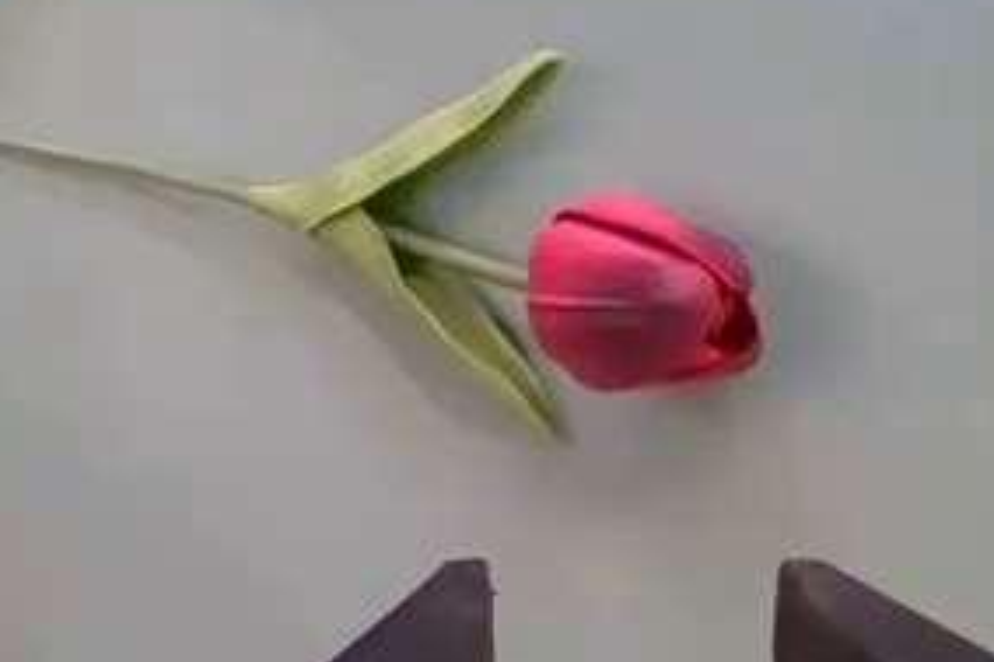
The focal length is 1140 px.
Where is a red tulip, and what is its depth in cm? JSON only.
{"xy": [638, 295], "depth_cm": 18.7}
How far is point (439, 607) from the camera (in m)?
0.091
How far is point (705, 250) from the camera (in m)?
0.184
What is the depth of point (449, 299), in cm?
25.1
